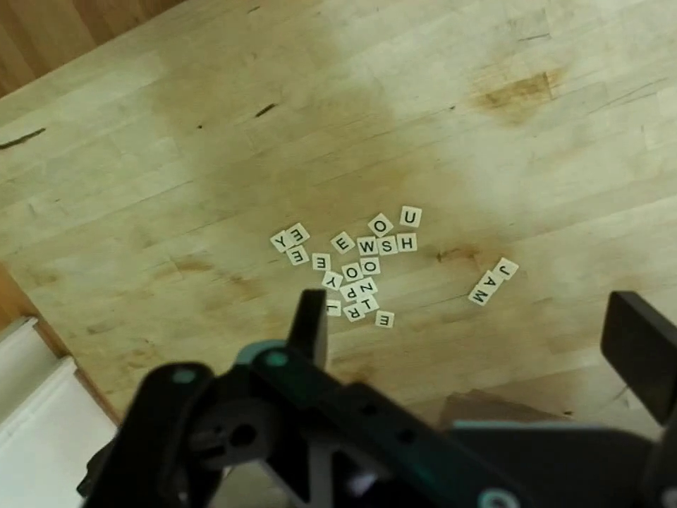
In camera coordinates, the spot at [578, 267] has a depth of 475 mm.
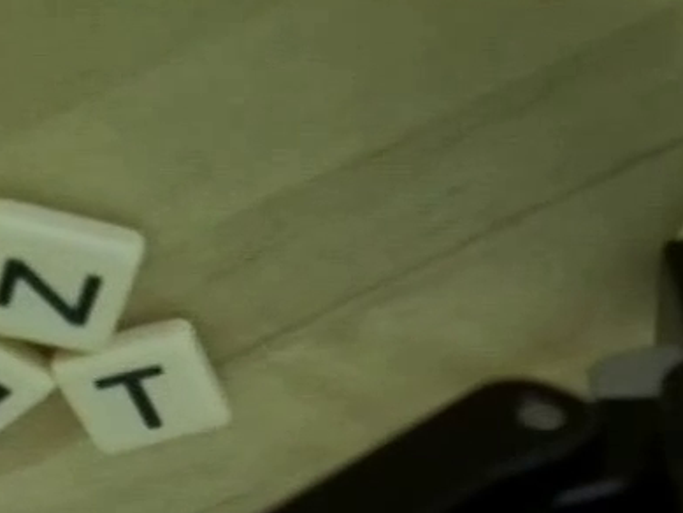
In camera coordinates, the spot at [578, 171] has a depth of 159 mm.
